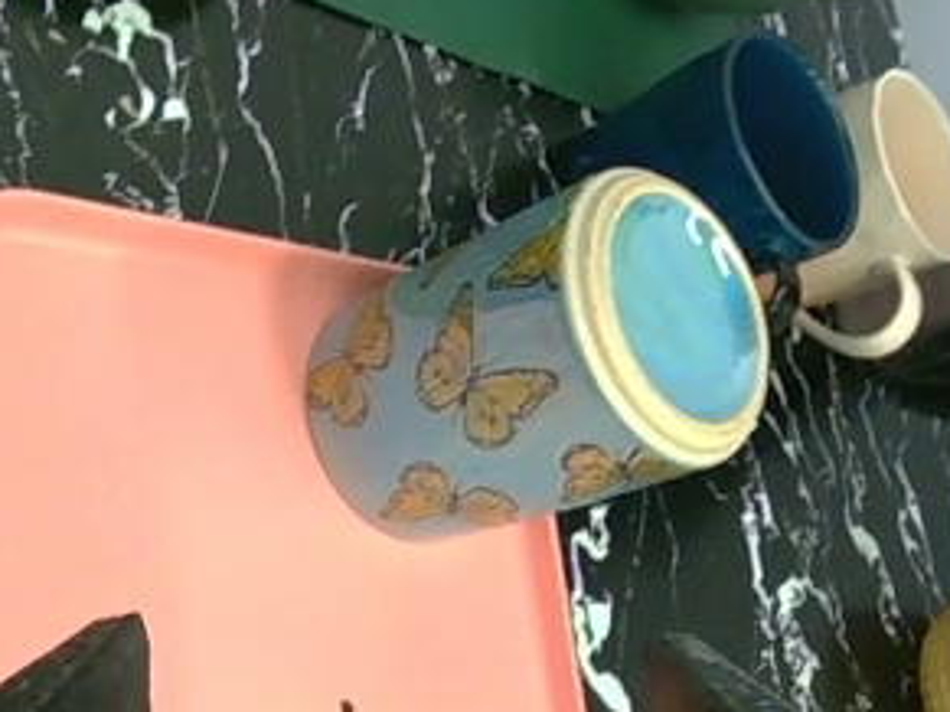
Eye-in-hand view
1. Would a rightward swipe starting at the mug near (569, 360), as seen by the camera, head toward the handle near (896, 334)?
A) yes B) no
A)
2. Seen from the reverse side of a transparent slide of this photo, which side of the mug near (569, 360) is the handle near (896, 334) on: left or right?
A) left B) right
A)
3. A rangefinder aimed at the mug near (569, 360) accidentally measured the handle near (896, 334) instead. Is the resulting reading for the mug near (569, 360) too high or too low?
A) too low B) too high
B)
